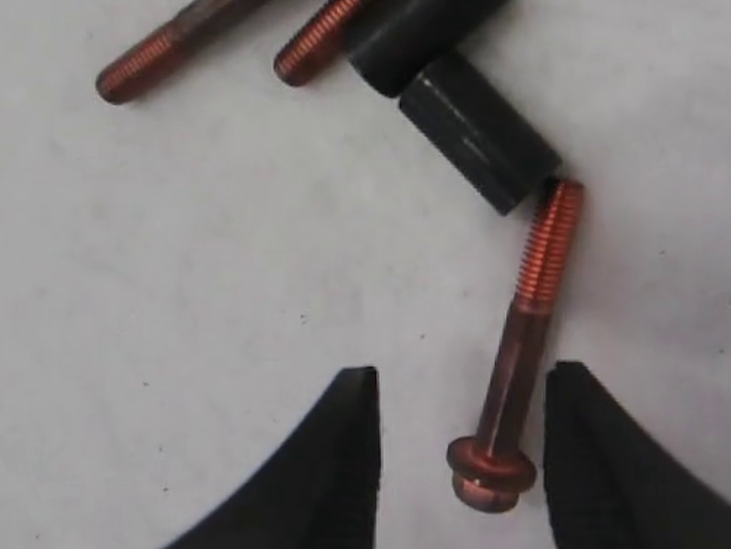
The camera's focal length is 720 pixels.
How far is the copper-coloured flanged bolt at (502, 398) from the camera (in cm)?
15.5
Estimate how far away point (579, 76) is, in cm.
15.7
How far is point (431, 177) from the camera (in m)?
0.168
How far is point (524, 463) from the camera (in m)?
0.162
